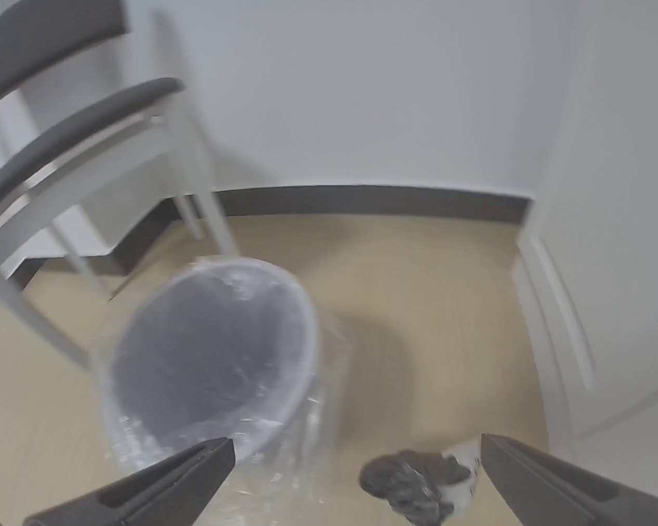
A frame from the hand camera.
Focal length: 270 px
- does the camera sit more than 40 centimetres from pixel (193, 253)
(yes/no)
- yes
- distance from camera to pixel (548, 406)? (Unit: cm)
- 30.6 centimetres
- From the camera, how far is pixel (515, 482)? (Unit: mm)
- 53 millimetres
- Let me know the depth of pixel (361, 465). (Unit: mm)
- 320 millimetres
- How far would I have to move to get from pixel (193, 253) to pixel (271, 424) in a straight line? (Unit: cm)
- 70.9 centimetres
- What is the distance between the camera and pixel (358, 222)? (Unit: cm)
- 75.7 centimetres
